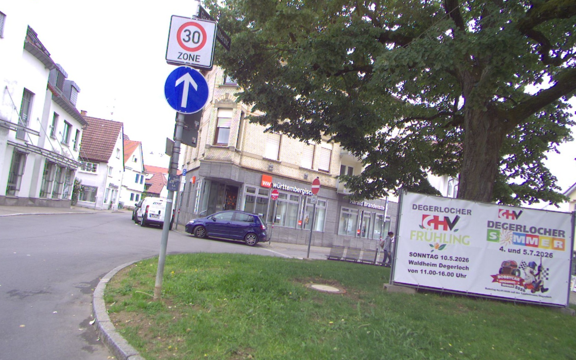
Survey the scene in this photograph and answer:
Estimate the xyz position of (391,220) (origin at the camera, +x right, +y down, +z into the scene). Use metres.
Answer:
(8.17, 3.08, 27.43)

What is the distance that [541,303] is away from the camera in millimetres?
6873

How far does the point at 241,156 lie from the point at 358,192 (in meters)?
9.55

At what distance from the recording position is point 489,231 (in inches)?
271

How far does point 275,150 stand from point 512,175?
1323cm

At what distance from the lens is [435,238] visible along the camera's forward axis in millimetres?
6850

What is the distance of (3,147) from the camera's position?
1799 centimetres

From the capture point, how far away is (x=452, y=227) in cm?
688

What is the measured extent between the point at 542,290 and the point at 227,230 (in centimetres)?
1291

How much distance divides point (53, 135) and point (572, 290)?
2848cm

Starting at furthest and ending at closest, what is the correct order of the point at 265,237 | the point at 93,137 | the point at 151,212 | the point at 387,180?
the point at 93,137
the point at 151,212
the point at 265,237
the point at 387,180

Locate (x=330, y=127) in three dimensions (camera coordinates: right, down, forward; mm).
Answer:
(1290, -1527, 10671)

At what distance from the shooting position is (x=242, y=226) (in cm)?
1690

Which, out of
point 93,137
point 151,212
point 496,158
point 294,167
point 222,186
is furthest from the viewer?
point 93,137

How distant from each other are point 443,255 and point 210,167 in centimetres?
1466

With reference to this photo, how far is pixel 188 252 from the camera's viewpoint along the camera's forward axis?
1088cm

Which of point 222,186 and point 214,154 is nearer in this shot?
point 214,154

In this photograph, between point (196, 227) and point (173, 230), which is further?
point (173, 230)

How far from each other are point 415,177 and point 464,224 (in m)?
5.76

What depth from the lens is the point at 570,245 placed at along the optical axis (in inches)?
269

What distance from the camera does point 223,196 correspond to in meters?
24.8

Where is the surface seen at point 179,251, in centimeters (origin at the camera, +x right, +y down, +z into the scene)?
(-338, 214, 1066)

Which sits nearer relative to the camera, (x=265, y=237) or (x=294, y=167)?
(x=265, y=237)
